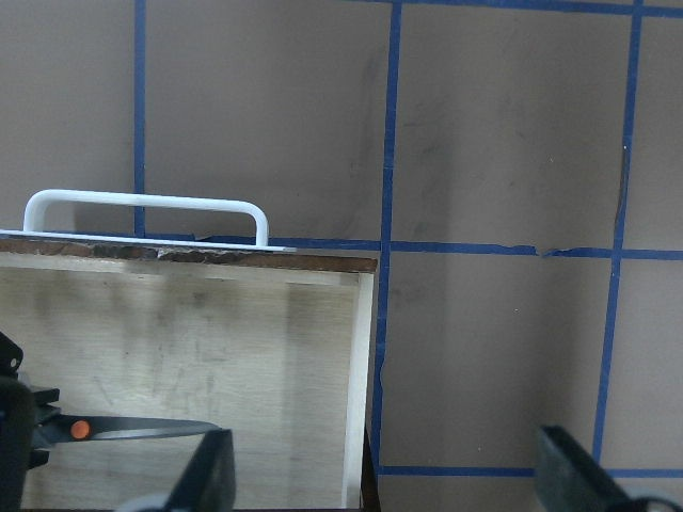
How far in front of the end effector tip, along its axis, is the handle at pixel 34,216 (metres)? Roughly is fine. 0.19 m
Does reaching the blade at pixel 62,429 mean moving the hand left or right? left
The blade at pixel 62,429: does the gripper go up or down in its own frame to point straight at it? down
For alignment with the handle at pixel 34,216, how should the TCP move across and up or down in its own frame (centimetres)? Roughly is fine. left 23 cm and up 7 cm
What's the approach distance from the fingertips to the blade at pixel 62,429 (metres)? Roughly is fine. 0.12 m
